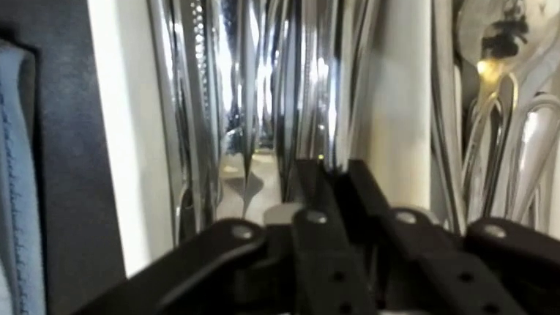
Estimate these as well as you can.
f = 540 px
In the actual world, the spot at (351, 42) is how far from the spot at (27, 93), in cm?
Best guess: 12.0 cm.

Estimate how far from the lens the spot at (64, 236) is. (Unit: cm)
Close to 21.2 cm.

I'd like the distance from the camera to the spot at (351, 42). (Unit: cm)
It's 19.5 cm away.

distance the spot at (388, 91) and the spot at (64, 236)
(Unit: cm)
Around 13.8 cm, point to point.

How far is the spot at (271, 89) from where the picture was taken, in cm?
Roughly 19.7 cm.

